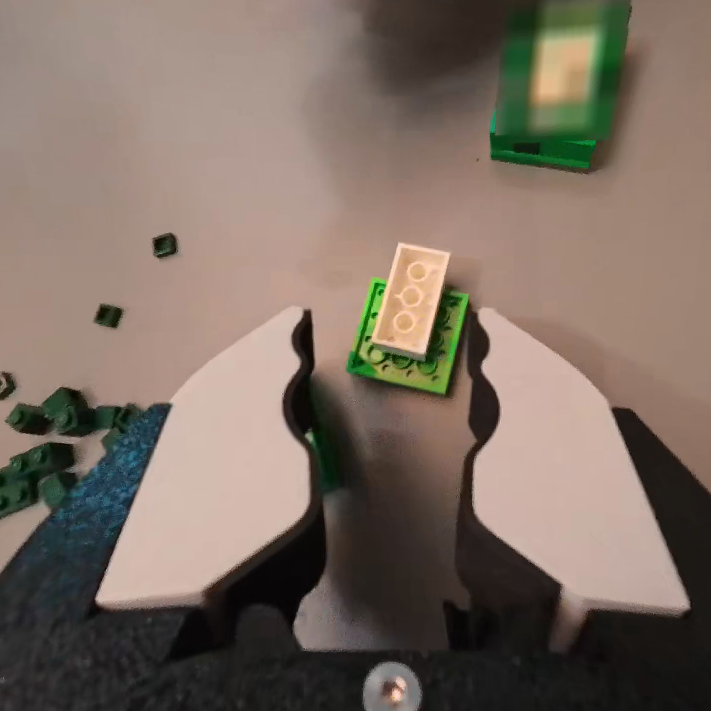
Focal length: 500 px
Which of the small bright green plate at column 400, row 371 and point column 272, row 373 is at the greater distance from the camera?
small bright green plate at column 400, row 371
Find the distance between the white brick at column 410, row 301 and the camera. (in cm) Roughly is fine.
15
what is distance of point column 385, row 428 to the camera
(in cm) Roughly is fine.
16
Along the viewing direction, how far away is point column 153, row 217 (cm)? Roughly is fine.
20
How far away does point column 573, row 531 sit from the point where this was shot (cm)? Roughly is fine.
7
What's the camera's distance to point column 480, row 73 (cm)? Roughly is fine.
18
